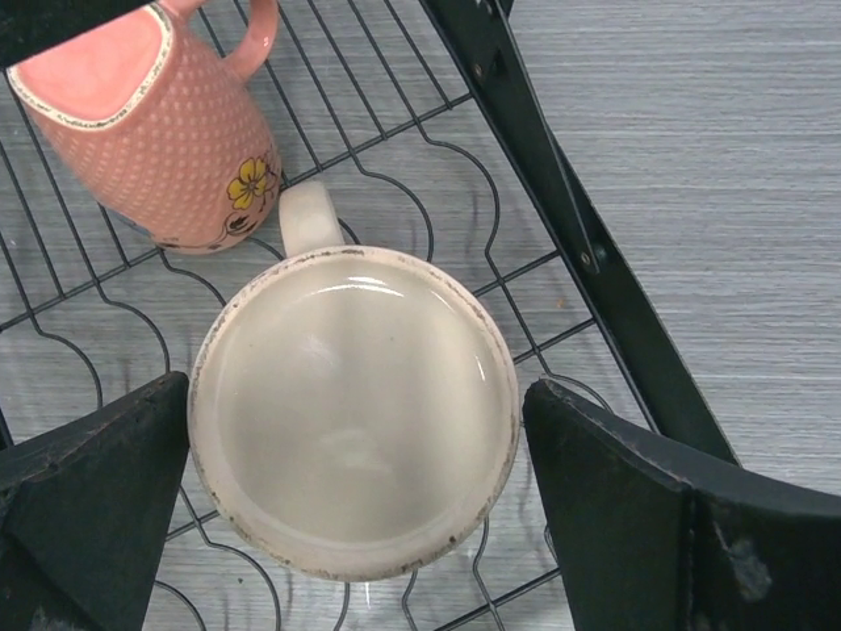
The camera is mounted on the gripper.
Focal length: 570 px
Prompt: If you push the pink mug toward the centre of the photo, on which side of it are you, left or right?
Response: left

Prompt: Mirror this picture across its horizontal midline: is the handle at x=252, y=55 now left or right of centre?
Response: left

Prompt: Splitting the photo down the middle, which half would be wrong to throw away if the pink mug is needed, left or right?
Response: left

